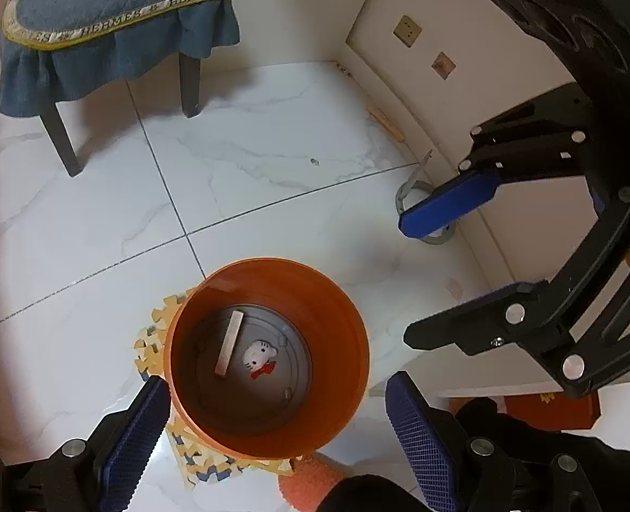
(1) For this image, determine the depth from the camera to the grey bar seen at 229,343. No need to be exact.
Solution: 52cm.
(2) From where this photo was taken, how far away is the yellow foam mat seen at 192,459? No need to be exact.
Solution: 50cm.
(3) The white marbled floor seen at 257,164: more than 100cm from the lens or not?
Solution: No.
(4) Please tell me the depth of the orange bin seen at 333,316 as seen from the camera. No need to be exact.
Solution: 41cm.
